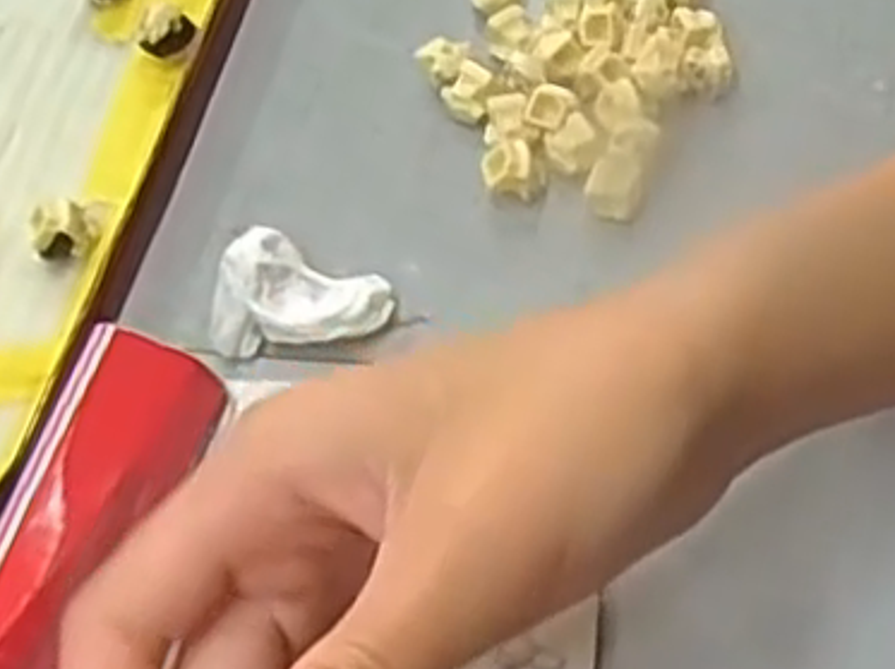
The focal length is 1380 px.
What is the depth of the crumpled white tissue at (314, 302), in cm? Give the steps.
Edges: (212, 295), (396, 296)
Real size ≈ 4.7 cm
Apparent size = √((396 − 212)² + (296 − 295)²) = 184 px
Depth = focal length × real size / apparent size = 1380 × 4.7 / 184 = 35.2 cm
